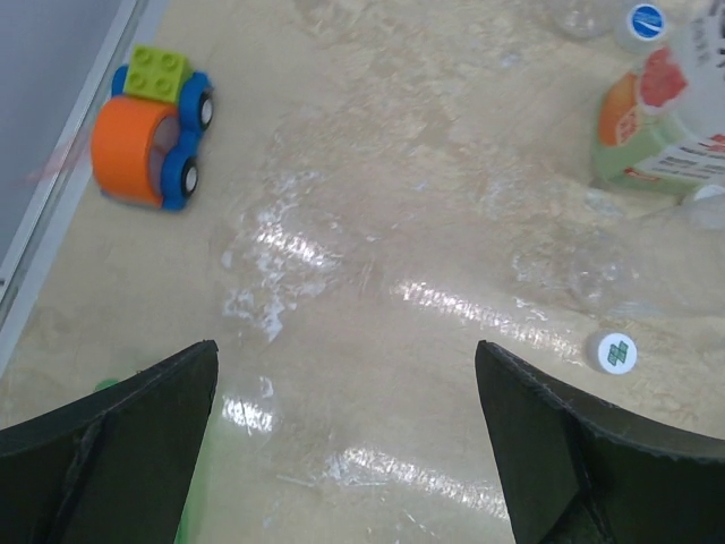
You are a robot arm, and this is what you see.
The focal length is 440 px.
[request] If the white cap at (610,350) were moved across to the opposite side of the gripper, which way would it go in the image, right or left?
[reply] left
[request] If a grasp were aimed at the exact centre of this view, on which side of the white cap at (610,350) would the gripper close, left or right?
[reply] left
